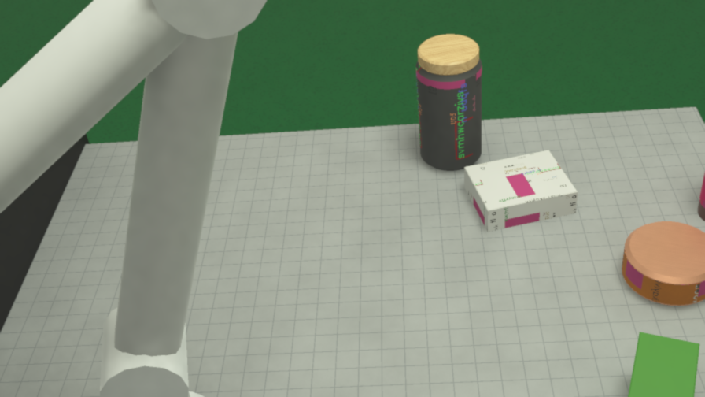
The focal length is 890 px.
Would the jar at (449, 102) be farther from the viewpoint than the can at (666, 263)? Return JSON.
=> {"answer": true}
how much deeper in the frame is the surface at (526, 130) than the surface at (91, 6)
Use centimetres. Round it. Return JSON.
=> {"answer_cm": 57}
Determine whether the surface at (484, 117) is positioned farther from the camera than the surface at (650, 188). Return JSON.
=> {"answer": true}
